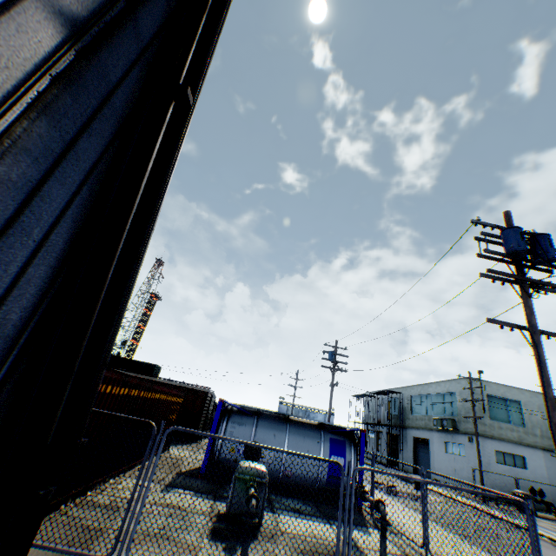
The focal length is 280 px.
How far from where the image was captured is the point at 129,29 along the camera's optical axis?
304 centimetres

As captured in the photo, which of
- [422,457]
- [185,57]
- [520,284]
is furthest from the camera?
[422,457]

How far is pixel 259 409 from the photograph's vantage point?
528 inches

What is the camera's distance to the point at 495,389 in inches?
1096

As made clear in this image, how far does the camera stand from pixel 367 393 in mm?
50281

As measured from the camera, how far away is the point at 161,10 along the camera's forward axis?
3521 mm

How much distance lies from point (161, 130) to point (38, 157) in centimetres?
199

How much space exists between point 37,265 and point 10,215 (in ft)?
1.74

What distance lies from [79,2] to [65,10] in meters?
0.21

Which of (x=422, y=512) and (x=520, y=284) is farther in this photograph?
(x=422, y=512)

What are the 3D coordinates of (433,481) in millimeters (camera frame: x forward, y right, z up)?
(5543, 3109, -4062)

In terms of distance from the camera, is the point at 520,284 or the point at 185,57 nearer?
the point at 185,57

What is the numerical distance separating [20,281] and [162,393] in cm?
1131

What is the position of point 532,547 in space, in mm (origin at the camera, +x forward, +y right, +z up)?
(5273, 4820, -5117)

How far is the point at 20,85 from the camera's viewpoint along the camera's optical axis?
204 centimetres

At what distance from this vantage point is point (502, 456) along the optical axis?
25531mm

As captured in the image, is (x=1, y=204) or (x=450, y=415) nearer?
(x=1, y=204)

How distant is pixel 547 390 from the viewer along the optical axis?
6.53m

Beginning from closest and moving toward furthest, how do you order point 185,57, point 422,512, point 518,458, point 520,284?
1. point 185,57
2. point 520,284
3. point 422,512
4. point 518,458

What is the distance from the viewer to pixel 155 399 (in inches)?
451

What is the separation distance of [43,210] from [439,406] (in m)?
38.7

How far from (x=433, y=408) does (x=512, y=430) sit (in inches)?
293

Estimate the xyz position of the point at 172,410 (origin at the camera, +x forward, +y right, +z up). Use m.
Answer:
(14.52, -5.51, -6.92)
